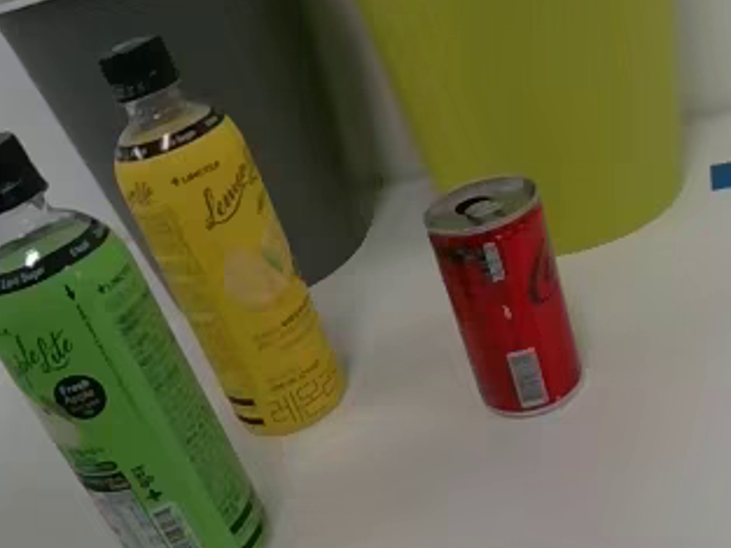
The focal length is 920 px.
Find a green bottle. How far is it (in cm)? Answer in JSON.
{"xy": [110, 399], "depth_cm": 35.0}
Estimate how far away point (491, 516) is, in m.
0.396
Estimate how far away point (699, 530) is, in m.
0.355
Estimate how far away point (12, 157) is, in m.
0.318
